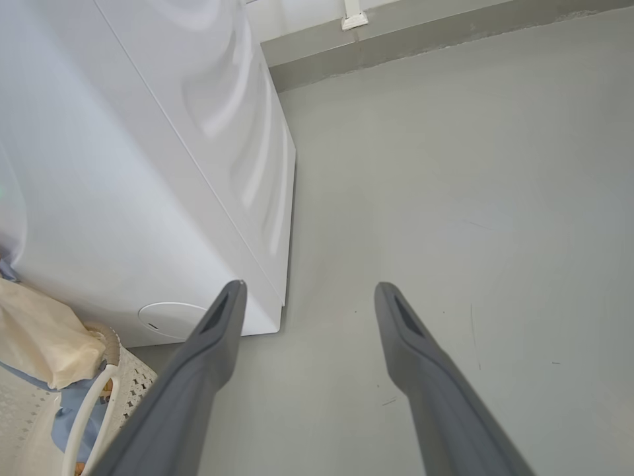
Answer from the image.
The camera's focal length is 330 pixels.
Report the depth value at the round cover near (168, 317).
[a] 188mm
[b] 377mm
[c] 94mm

[b] 377mm

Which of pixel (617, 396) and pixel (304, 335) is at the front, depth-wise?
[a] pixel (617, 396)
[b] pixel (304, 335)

[a] pixel (617, 396)

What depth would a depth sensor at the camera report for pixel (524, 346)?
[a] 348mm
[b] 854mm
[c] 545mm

[a] 348mm

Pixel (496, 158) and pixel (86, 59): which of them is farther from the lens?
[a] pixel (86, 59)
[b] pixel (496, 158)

[b] pixel (496, 158)

